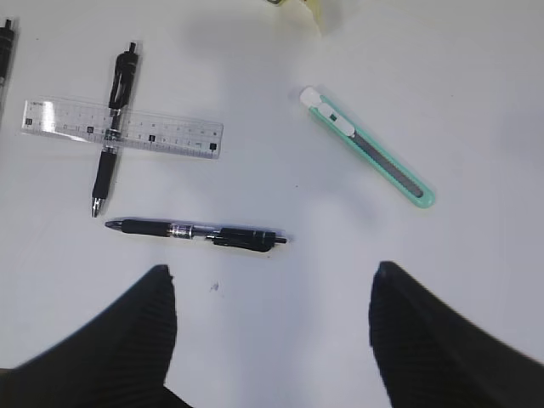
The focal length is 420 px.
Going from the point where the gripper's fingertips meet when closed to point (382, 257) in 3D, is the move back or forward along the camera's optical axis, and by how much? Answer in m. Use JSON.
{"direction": "forward", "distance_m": 0.195}

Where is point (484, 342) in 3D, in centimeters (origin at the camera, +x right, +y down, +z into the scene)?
(3.9, 2.9, 7.9)

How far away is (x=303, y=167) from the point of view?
32.9 centimetres

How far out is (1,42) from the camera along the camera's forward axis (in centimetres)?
35.9

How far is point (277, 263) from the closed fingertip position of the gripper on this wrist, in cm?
20.8

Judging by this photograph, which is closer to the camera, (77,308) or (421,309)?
(421,309)

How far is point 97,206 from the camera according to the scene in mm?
345

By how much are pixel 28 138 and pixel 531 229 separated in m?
0.407

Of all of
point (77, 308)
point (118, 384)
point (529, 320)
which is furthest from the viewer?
point (77, 308)

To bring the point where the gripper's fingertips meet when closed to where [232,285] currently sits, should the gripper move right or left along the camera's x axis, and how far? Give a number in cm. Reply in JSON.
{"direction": "left", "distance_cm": 3.1}

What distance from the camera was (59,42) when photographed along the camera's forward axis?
36.3 centimetres

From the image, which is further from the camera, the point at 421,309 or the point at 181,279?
the point at 181,279

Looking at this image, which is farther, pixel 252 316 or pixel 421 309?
pixel 252 316

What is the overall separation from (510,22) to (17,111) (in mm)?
407

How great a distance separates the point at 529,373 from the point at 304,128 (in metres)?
0.275

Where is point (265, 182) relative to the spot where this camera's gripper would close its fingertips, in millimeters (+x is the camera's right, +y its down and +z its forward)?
(-5, -30, 211)

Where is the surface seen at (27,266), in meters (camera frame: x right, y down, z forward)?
(-0.206, 0.066, 0.352)

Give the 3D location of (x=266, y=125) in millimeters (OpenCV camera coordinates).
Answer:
(-6, -50, 335)

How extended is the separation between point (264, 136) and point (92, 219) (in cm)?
15.9

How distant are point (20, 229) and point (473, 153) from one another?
14.55 inches

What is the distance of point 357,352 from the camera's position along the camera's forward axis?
31.4 cm

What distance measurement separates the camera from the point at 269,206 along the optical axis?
1.083ft

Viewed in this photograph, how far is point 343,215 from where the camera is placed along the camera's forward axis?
1.057 feet

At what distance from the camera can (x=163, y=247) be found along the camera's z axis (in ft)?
1.110

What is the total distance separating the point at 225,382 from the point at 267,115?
212 mm

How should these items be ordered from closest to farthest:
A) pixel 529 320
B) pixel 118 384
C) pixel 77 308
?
pixel 118 384
pixel 529 320
pixel 77 308

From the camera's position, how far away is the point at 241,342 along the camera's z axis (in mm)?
325
